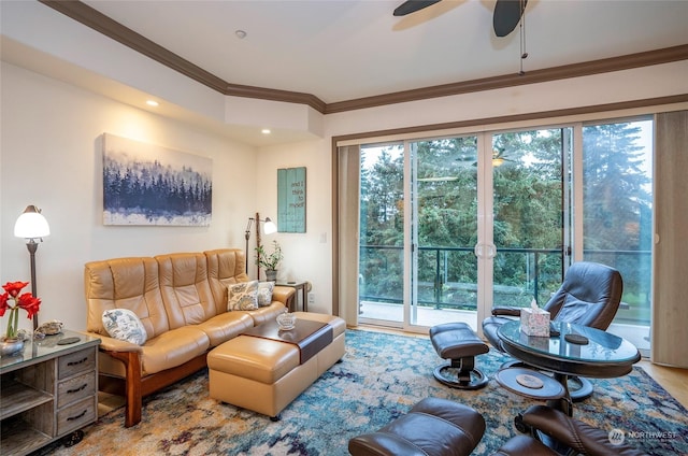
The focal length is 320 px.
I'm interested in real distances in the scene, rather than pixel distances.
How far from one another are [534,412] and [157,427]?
92.6 inches

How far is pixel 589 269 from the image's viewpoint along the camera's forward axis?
2.80 m

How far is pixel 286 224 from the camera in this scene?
4.75 meters

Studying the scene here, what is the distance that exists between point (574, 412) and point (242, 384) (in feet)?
8.03

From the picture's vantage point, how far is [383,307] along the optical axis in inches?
173

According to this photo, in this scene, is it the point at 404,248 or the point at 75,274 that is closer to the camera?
the point at 75,274

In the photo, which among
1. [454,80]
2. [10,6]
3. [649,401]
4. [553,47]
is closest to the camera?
[10,6]

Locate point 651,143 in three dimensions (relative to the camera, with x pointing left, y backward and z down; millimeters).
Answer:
(-3072, -3211, -842)

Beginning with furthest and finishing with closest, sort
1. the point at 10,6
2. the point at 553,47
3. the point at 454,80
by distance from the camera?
the point at 454,80, the point at 553,47, the point at 10,6

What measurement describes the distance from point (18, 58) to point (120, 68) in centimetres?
62

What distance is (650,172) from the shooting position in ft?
10.6

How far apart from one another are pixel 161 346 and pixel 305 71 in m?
2.98

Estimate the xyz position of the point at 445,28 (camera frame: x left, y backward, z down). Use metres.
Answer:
(-0.86, -2.72, -1.69)

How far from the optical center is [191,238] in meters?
3.94

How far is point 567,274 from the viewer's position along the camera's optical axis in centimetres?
305

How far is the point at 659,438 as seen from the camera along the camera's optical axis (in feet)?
6.79

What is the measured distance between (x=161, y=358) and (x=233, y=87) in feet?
9.83

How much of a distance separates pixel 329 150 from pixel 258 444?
3508 millimetres

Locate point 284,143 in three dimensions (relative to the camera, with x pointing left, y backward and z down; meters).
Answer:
(0.88, -4.77, -1.25)

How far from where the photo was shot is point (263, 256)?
481 cm

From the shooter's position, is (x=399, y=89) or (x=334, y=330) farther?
(x=399, y=89)

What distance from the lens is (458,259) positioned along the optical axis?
4.00 meters

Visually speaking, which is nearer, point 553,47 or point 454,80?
point 553,47
